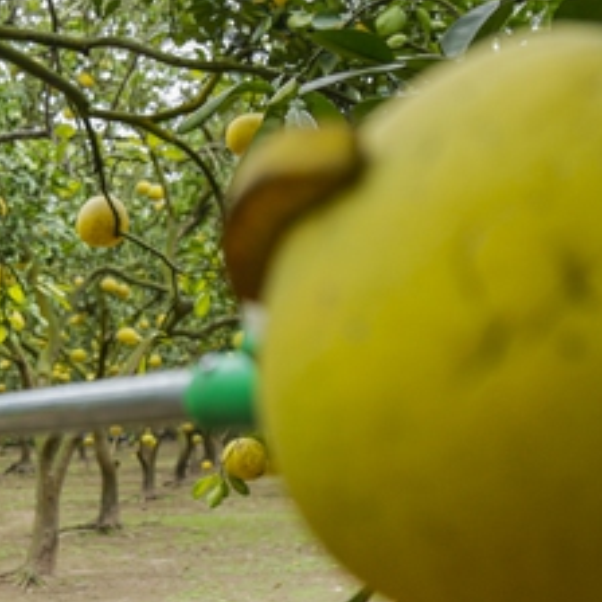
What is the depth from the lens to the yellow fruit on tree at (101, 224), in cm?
397.6
